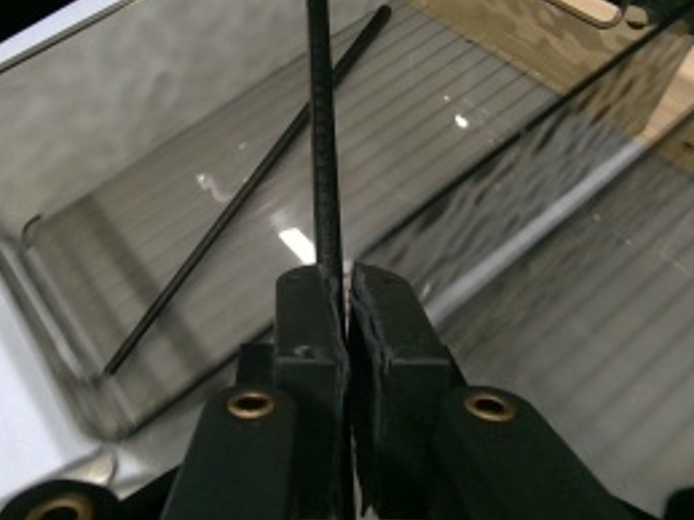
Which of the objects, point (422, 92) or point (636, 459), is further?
point (422, 92)

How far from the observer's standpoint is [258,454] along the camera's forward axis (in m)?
0.060

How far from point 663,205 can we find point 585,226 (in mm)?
90

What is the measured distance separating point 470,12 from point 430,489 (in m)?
0.290

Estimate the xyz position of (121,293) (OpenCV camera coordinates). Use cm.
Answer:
(-9.8, 1.5, 24.3)

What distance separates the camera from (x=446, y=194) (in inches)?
6.63

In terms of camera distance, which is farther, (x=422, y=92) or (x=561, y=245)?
(x=422, y=92)

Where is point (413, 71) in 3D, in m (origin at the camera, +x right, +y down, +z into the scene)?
(0.033, -0.096, 0.302)

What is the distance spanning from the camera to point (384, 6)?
32.7cm

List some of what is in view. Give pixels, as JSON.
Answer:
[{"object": "black chopstick", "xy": [322, 135]}]

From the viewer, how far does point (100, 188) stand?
0.274 m

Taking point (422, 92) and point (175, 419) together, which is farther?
point (422, 92)

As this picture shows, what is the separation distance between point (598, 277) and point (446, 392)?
185 millimetres

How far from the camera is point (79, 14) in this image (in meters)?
0.348

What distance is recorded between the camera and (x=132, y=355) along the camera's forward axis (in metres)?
0.227

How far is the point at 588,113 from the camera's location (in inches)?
8.13

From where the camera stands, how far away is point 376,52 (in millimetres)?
311

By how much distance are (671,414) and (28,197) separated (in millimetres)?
271
